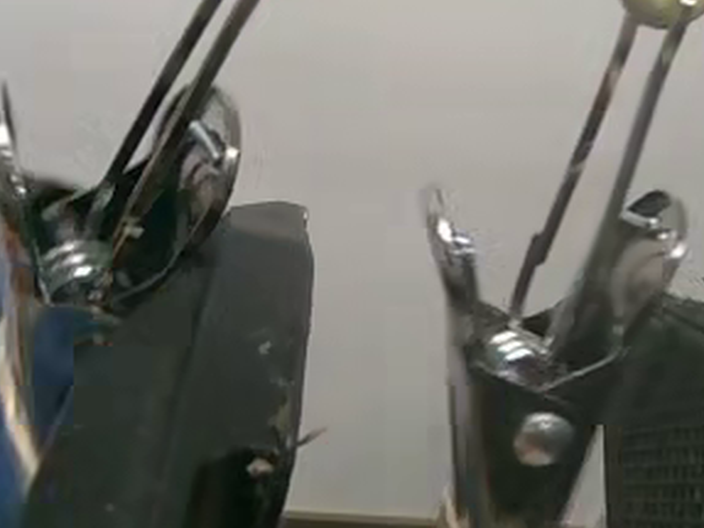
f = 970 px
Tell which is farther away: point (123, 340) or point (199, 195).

Point (199, 195).

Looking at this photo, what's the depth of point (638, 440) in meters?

0.086 m.

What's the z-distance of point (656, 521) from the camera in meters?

0.081 m.

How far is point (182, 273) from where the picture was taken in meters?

0.083 m.

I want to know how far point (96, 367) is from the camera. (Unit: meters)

0.069 m.

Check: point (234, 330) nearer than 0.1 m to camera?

Yes.

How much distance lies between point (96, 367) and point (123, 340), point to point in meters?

0.004 m.

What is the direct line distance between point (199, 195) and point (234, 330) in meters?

0.022 m.

